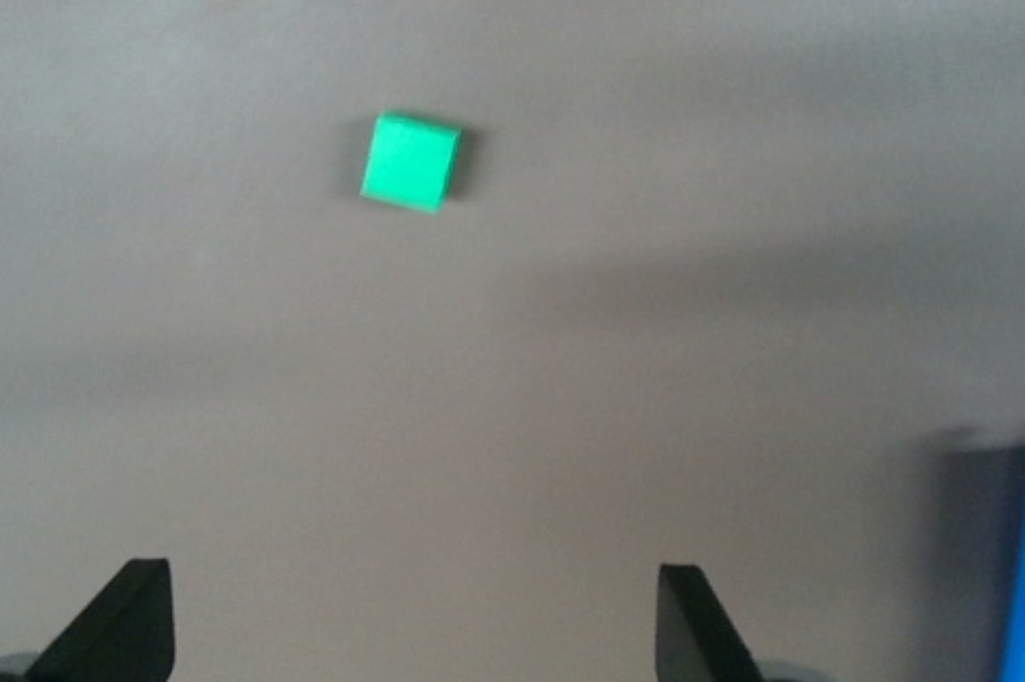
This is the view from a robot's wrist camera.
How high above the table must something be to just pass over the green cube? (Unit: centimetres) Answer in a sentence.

The top of the green cube is 2.3 cm above the table.

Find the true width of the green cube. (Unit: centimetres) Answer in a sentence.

A grasp on the green cube requires a jaw opening of about 3.6 cm.

